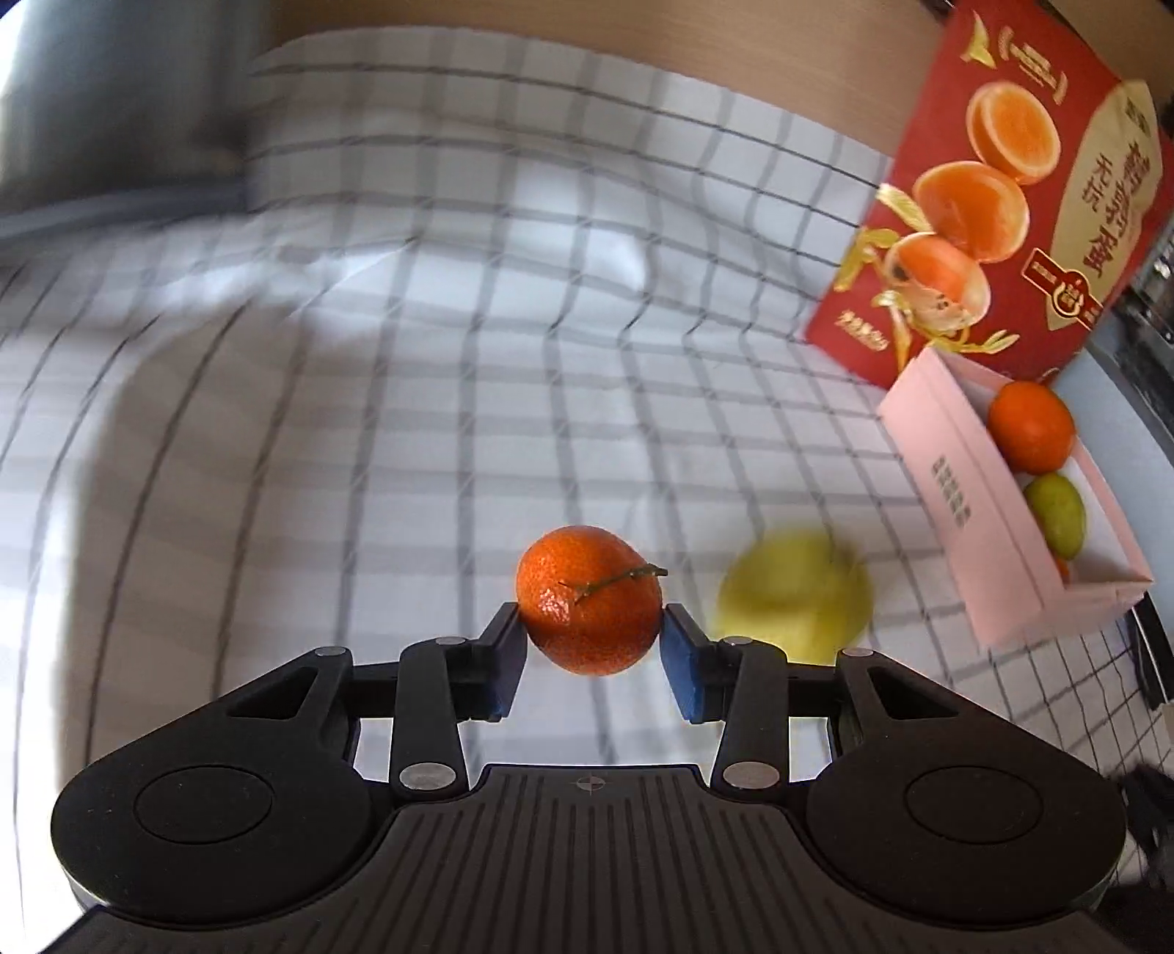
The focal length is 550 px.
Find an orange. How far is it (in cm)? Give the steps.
Location: (588, 594)
Opposite edges: (523, 554), (650, 646)
Size in the image = √((650 − 523)² + (646 − 554)²) = 157 px
Physical size ≈ 4.1 cm
Depth = focal length × physical size / size in the image = 550 × 4.1 / 157 = 14.4 cm
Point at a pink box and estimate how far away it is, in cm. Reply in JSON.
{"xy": [1004, 571], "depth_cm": 24.1}
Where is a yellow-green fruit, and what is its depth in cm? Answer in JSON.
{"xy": [797, 591], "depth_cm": 17.9}
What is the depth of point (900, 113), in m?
0.30
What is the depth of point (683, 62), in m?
0.28
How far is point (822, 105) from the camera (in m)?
0.30
